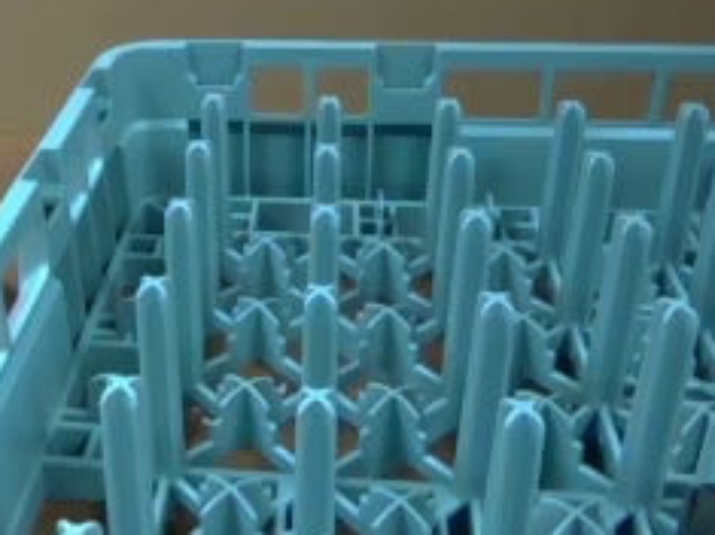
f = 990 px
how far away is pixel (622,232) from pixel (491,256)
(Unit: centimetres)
roughly 8.8 centimetres
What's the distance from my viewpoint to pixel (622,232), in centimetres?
The camera is 36.3 centimetres from pixel (622,232).
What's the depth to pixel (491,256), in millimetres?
Looks like 444 millimetres.
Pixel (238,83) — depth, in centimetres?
Somewhere near 48.9 centimetres.
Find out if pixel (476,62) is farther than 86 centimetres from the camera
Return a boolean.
False
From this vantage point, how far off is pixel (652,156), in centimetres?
50.7 centimetres.
